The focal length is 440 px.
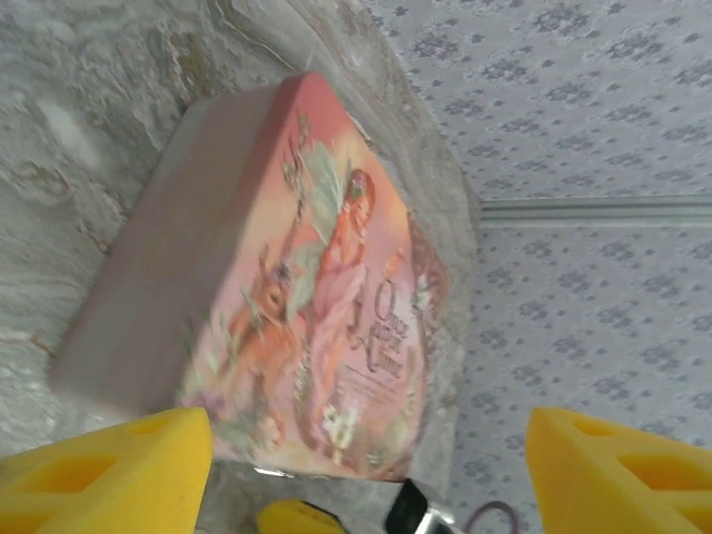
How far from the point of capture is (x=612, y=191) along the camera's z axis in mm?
736

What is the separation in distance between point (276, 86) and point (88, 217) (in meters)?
0.108

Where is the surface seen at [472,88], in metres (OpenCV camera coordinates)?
(0.138, -0.223, 0.541)

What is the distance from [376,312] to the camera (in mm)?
276

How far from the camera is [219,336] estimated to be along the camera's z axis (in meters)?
0.164

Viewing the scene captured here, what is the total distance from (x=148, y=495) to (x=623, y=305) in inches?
31.85

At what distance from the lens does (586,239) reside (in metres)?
0.782

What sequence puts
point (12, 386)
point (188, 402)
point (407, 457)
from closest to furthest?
point (188, 402) → point (12, 386) → point (407, 457)

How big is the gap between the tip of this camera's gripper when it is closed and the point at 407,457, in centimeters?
26.3

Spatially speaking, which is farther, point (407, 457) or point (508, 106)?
point (508, 106)

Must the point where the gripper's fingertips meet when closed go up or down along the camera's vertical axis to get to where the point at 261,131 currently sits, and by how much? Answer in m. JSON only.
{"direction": "up", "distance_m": 0.096}

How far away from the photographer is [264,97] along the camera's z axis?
20.9cm

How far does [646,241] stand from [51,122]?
0.827m

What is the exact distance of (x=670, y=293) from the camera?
2.290 feet

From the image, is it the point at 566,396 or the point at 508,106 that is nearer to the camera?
the point at 508,106

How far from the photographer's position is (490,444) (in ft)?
2.480

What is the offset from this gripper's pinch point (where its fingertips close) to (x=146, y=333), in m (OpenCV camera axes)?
(-0.085, -0.010, 0.076)

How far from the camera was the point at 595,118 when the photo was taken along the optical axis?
559 mm

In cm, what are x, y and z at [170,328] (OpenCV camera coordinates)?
(-7.2, 2.3, 16.4)

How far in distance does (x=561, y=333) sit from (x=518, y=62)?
1.543 ft

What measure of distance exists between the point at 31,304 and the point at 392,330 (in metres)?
0.200

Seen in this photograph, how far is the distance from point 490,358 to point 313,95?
0.692m

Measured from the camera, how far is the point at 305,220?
20.8 cm

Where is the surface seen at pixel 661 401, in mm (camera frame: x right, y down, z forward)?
(461, 205, 663)

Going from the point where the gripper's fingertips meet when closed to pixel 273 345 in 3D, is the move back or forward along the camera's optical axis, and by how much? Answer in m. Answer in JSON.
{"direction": "forward", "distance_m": 0.099}

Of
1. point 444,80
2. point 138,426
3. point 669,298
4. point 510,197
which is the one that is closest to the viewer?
point 138,426

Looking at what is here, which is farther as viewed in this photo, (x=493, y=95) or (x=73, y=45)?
(x=493, y=95)
